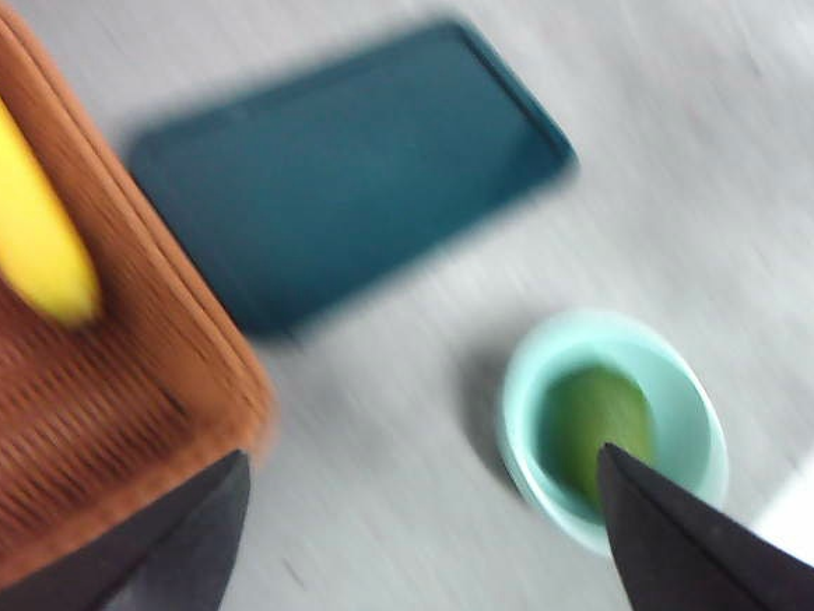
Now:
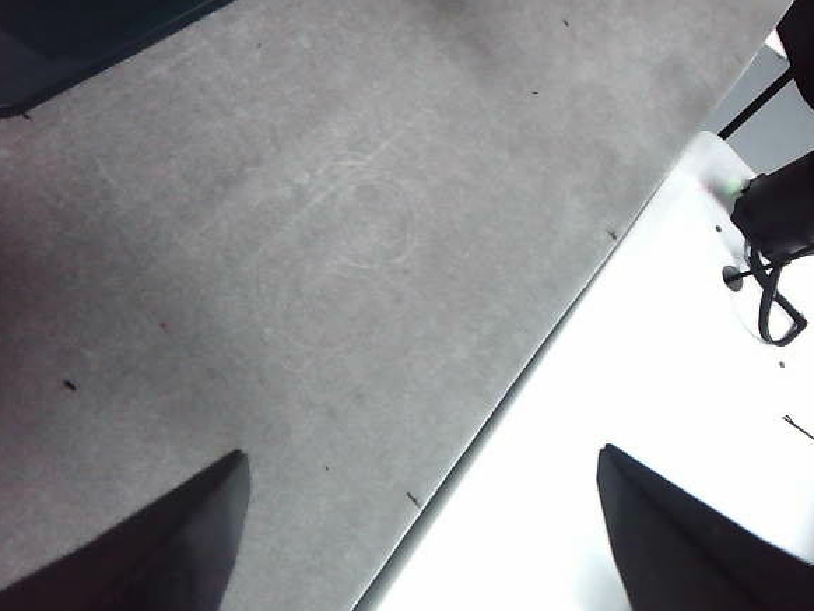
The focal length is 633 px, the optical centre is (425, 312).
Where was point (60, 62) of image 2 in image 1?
[325, 299]
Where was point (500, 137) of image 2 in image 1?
hidden
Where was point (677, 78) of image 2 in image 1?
out of view
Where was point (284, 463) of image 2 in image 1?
out of view
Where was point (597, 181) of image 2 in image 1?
[784, 411]
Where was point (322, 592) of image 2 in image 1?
out of view
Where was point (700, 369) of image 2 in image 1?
out of view
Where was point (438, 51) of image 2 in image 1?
[629, 280]
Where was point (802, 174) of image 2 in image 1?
out of view
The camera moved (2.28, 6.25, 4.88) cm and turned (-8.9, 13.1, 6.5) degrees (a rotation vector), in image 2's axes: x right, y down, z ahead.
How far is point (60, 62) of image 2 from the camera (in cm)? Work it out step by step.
Same point in image 1: (325, 299)
Lens distortion: small
Corrected for the turn = (325, 299) rotated by (8.9, -13.1, -6.5) degrees = (159, 216)
Parallax in y = 216 - 62 = 154 px
Pixels from centre = 216 - 312 = -96 px
Depth = (focal length · move down - pixels from centre · move ahead) / parallax = (633 · 6.25 - (-96) · 4.88) / 154 = (3956.25 - (-468.48)) / 154 = 4424.73 / 154 = 28.7 cm
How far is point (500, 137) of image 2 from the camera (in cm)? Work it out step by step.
Same point in image 1: hidden, so can't triangulate
Estimated depth ≈ 39.7 cm
